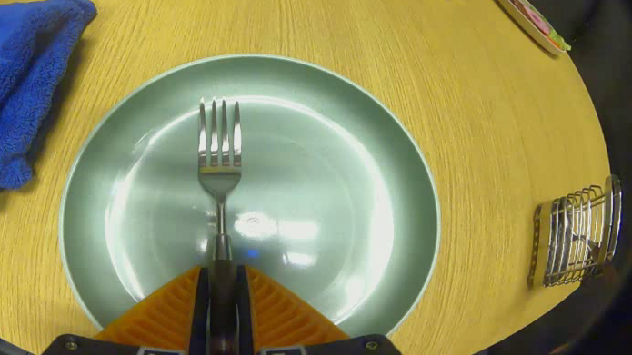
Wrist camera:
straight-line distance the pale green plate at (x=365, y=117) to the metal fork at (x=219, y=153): 3.6 in.
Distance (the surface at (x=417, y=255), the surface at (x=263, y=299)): 3.9 in.
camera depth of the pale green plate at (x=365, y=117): 7.0 in.
